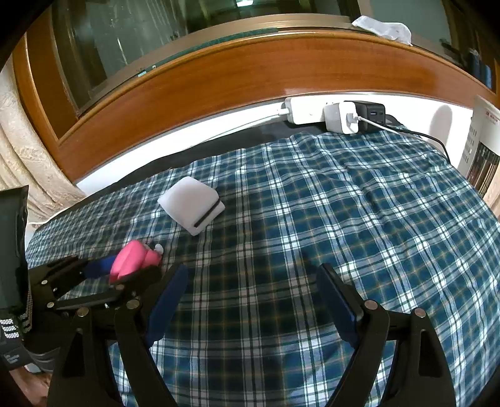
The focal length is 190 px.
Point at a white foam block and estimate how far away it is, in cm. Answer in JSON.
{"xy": [193, 204], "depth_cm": 17.4}
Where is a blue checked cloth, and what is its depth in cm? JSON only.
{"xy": [379, 207], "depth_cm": 15.1}
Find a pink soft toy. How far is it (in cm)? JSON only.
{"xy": [136, 256], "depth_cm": 14.4}
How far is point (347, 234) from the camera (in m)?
0.143
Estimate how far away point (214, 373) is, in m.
0.094
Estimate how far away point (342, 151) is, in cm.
22.0
